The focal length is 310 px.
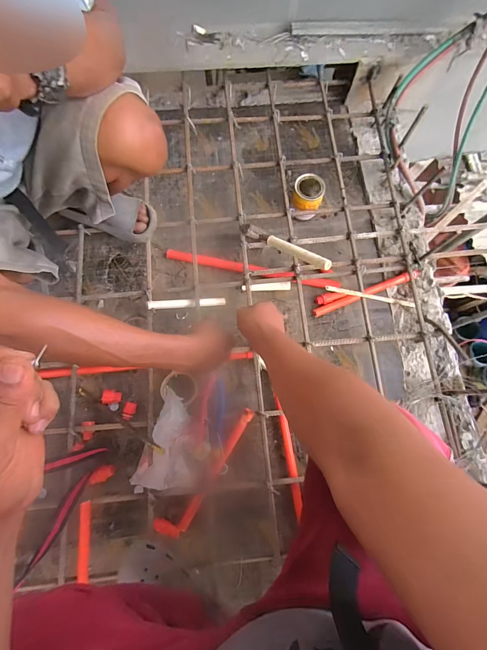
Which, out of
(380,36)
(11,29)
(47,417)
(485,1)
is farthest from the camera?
(380,36)

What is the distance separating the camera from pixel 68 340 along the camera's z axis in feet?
1.337

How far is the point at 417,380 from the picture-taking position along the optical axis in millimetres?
845

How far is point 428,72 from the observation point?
936mm

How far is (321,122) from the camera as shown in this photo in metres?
1.010

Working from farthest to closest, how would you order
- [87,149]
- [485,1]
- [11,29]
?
[485,1] > [87,149] > [11,29]

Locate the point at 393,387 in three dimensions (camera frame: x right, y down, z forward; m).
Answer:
(0.405, 0.167, 0.848)

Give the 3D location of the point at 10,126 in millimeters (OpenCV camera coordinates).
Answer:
(-337, -288, 450)

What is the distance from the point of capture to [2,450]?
0.671 ft

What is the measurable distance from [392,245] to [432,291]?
0.172m

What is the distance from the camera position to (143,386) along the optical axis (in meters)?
0.832

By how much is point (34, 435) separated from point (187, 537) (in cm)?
62.8

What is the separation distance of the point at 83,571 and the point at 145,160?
2.610 ft

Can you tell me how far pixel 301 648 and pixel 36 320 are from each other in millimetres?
435

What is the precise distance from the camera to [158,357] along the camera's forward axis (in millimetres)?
477

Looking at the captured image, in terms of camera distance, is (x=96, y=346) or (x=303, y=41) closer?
(x=96, y=346)

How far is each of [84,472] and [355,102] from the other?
1.336 metres

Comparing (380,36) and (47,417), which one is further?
(380,36)

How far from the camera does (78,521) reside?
68.9 cm

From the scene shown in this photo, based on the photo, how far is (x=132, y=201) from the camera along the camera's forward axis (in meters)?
0.834

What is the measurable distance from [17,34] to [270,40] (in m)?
0.828

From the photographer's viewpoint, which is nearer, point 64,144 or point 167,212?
point 64,144

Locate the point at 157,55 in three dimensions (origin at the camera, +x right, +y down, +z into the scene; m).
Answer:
(-0.252, -0.788, 0.902)
